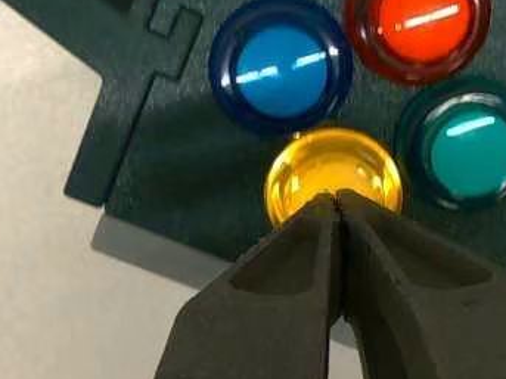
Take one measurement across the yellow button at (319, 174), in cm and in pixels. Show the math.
True size ≈ 3.2 cm
Edges: (264, 181), (397, 165)
Size in the image = √((397 − 264)² + (181 − 165)²) = 134 px
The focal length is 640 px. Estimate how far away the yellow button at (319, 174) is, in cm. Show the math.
Depth = focal length × true size ÷ size in the image = 640 × 3.2 ÷ 134 = 15.3 cm
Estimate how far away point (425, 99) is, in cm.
14.8
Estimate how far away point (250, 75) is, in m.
0.140
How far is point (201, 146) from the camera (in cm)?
15.2
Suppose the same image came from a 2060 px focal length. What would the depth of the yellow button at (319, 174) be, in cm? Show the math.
Depth = focal length × true size ÷ size in the image = 2060 × 3.2 ÷ 134 = 49.2 cm
